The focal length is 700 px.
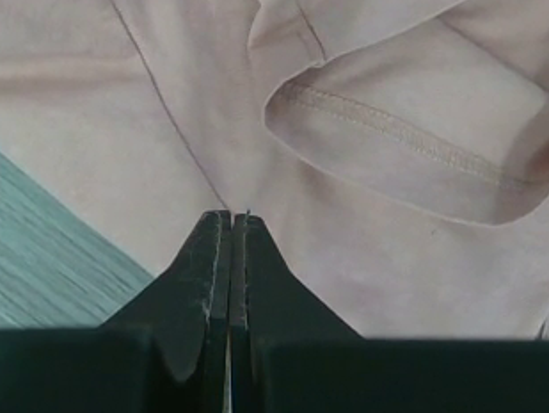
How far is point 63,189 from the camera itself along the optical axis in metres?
0.230

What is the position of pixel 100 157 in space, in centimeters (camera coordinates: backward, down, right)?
(-22.7, -1.6, -5.8)

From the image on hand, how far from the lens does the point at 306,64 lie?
8.26 inches

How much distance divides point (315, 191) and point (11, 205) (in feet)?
0.347

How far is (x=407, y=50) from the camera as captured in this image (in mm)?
228

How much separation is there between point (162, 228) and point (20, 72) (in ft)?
0.226

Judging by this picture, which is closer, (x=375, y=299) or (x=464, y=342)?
(x=464, y=342)

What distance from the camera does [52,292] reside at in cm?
24.8

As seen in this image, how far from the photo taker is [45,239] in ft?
0.802

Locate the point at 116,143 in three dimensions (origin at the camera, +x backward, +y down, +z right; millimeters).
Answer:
(-227, -21, -52)

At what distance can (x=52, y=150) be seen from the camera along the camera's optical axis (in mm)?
226

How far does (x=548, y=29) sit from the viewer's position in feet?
0.789

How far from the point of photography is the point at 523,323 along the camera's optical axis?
0.251 meters

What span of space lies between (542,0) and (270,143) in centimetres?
10.5

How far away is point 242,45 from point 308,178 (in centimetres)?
5.0

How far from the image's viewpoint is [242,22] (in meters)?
0.230

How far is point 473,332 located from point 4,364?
0.234m

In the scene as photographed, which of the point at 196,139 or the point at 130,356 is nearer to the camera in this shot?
the point at 130,356

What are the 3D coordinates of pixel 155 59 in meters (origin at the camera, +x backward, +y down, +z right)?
(-0.225, -0.048, -0.039)

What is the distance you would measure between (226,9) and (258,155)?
0.164ft

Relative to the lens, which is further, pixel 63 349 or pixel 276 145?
pixel 276 145
